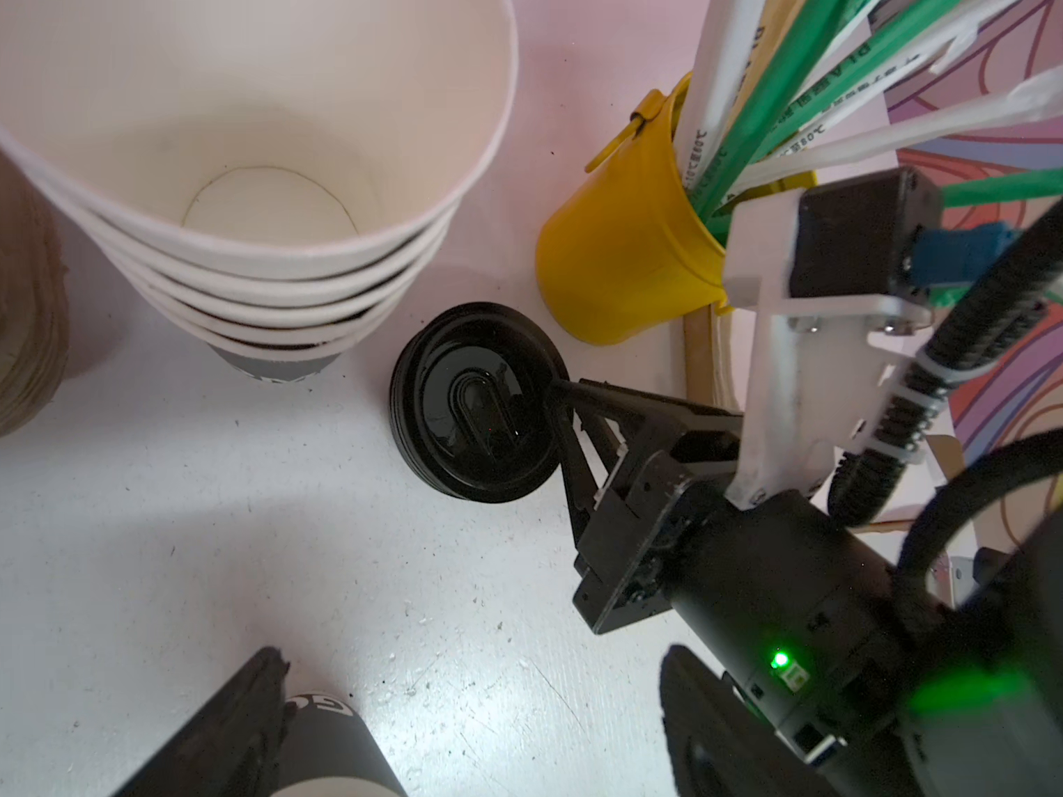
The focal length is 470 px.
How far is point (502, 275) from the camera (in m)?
0.288
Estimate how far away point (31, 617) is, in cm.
18.6
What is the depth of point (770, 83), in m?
0.145
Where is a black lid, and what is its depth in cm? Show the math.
Pixel: (476, 369)
Edges: (465, 498), (489, 303)
Size in the image = sqrt((489 - 465)^2 + (498 - 303)^2) = 196 px
Real size: about 9.0 cm
Distance = focal length * real size / size in the image = 470 * 9.0 / 196 = 21.6 cm
